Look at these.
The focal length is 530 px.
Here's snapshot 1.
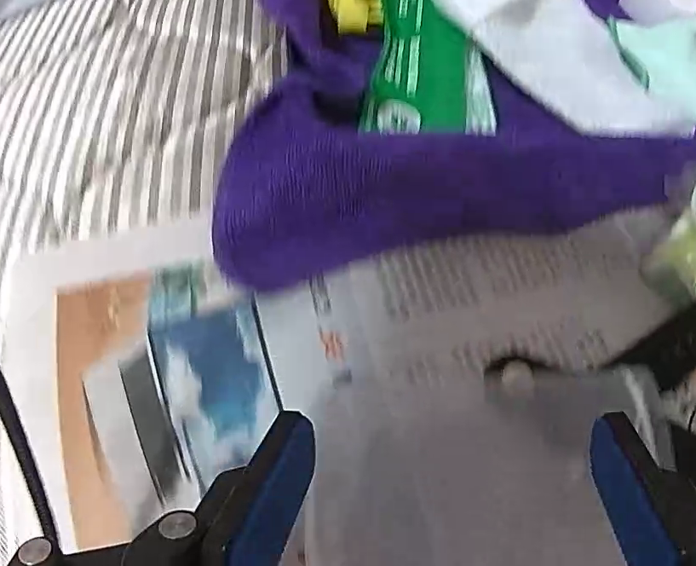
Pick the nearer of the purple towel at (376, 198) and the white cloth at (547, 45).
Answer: the purple towel
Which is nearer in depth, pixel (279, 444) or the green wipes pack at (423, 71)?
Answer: pixel (279, 444)
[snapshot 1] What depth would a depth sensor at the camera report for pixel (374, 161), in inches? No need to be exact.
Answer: approx. 6 in
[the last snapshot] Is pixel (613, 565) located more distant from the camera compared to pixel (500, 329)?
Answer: nope
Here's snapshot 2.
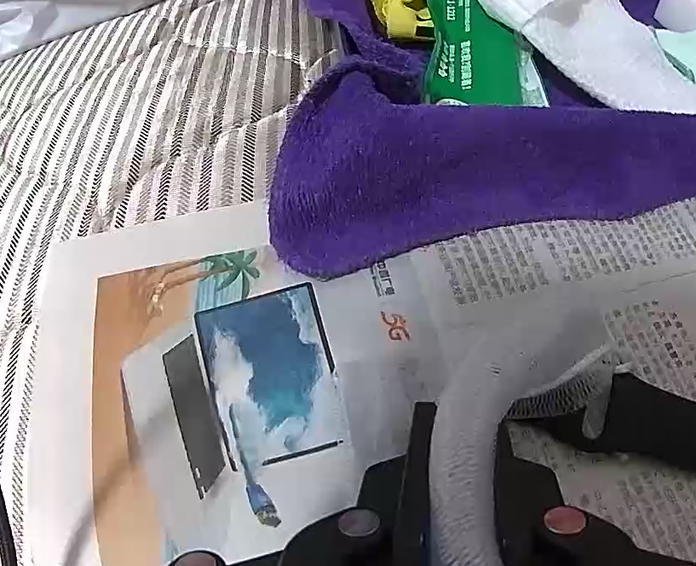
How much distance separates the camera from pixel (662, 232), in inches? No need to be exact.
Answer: approx. 6 in
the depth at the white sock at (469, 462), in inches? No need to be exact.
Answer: approx. 4 in
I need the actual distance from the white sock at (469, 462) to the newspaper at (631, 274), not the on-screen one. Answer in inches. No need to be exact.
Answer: approx. 4 in
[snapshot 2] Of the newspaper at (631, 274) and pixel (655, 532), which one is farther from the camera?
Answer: the newspaper at (631, 274)
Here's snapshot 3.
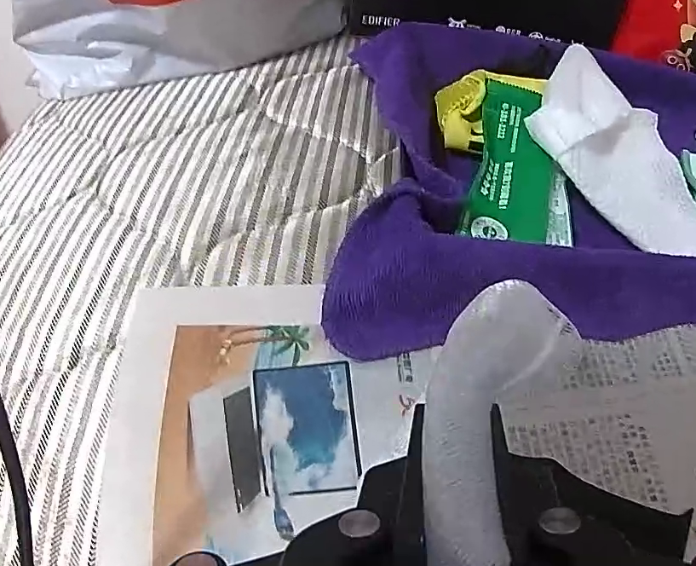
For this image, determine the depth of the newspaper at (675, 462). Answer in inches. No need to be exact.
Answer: approx. 6 in
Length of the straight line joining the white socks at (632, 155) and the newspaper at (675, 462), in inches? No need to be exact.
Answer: approx. 6 in
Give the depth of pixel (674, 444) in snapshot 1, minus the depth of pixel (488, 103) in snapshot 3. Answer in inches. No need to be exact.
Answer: -5 in
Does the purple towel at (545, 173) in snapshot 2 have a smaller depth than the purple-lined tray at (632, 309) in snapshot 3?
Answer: yep
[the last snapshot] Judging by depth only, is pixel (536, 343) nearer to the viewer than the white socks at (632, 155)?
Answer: yep
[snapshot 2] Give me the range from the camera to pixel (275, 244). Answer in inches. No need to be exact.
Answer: approx. 6 in
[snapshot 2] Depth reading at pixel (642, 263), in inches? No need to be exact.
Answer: approx. 6 in
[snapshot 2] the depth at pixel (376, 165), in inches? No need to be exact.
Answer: approx. 6 in
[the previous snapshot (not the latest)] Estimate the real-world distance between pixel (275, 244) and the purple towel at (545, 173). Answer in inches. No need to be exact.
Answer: approx. 3 in
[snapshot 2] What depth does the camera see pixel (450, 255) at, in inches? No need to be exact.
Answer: approx. 6 in
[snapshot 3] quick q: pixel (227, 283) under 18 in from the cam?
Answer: yep
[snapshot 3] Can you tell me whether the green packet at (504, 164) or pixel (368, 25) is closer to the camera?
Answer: the green packet at (504, 164)
